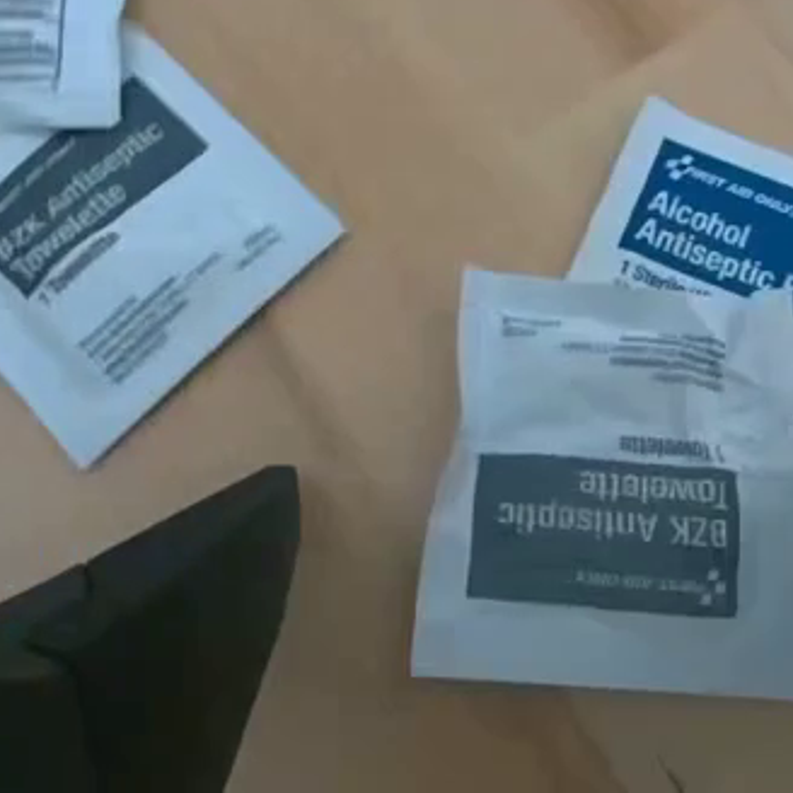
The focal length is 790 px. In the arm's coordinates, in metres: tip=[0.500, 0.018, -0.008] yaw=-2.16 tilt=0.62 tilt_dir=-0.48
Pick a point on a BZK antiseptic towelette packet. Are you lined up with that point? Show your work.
BZK antiseptic towelette packet: pixel (608, 496)
Going straight down, the gripper lands at: (562, 495)
Offset right in the picture ≈ 0.006 m
Offset up in the picture ≈ -0.001 m
Picture right, in the arm's axes = (cos(yaw), sin(yaw)) = (cos(-2.16), sin(-2.16)) = (-0.556, -0.831)
Picture up, in the arm's axes = (-sin(yaw), cos(yaw)) = (0.831, -0.556)
Move = offset right · picture right + offset up · picture up = 0.006 · (-0.556, -0.831) + (-0.001) · (0.831, -0.556) = (-0.004, -0.004) m
Target = tip + move = (0.500, 0.018) + (-0.004, -0.004) = (0.496, 0.014) m
Length of the move = √((-0.004)² + (-0.004)²) = 0.006 m
Lined up (within 0.02 m)? 0.006 < 0.02, so yes
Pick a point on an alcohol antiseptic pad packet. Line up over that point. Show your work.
Alcohol antiseptic pad packet: pixel (784, 223)
Going straight down, the gripper lands at: (562, 495)
Offset right in the picture ≈ 0.035 m
Offset up in the picture ≈ 0.041 m
Picture right, in the arm's axes = (cos(yaw), sin(yaw)) = (cos(-2.16), sin(-2.16)) = (-0.556, -0.831)
Picture up, in the arm's axes = (-sin(yaw), cos(yaw)) = (0.831, -0.556)
Move = offset right · picture right + offset up · picture up = 0.035 · (-0.556, -0.831) + 0.041 · (0.831, -0.556) = (0.015, -0.052) m
Target = tip + move = (0.500, 0.018) + (0.015, -0.052) = (0.515, -0.034) m
Length of the move = √(0.015² + (-0.052)²) = 0.054 m
Already lined up (within 0.02 m)? 0.054 ≥ 0.02, so no
